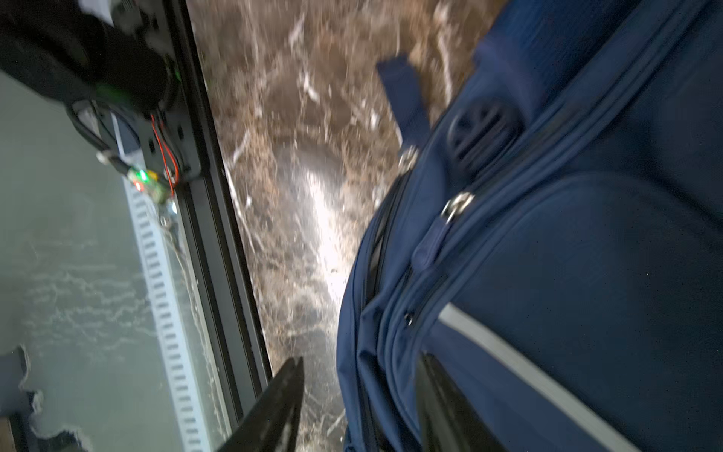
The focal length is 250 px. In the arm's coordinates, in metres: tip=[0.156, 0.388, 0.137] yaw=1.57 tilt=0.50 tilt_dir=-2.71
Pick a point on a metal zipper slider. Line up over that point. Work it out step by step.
Metal zipper slider: pixel (456, 205)
Spot straight below the gripper: (385, 308)
Offset right in the picture ≈ 0.040 m
Offset up in the picture ≈ 0.060 m
Picture right, in the arm's axes = (cos(yaw), sin(yaw)) = (cos(1.57), sin(1.57)) = (0.001, 1.000)
Picture up, in the arm's axes = (-sin(yaw), cos(yaw)) = (-1.000, 0.001)
Move = offset right × picture right + offset up × picture up = 0.040 × (0.001, 1.000) + 0.060 × (-1.000, 0.001) = (-0.060, 0.040) m
Goal = tip + move = (0.156, 0.388) + (-0.060, 0.040) = (0.096, 0.428) m
Length of the move = √((-0.060)² + 0.040²) = 0.072 m
Lined up before the move (within 0.02 m)? 0.072 ≥ 0.02, so no
